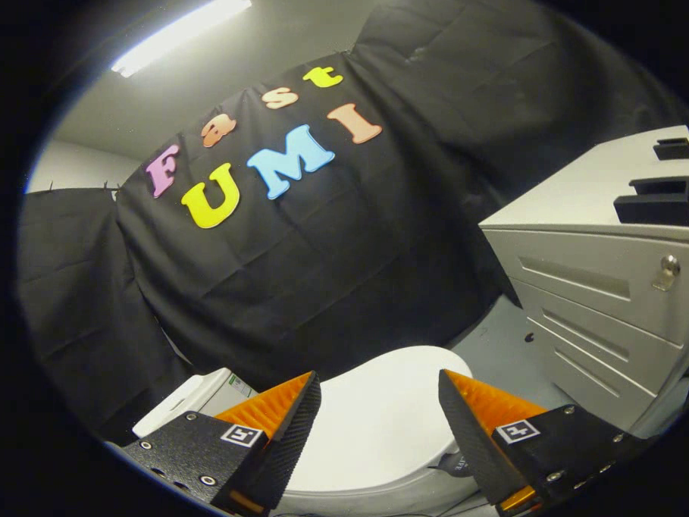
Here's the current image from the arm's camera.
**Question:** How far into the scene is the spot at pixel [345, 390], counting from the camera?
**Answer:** about 44 cm

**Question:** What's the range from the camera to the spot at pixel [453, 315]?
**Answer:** about 114 cm

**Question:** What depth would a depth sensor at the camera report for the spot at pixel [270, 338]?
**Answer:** about 107 cm

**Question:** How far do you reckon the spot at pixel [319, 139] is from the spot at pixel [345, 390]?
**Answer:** about 116 cm

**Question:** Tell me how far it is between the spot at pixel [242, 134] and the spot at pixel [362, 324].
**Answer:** about 127 cm

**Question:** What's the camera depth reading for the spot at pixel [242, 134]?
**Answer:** about 108 cm

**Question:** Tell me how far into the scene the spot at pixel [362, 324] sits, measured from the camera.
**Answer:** about 110 cm

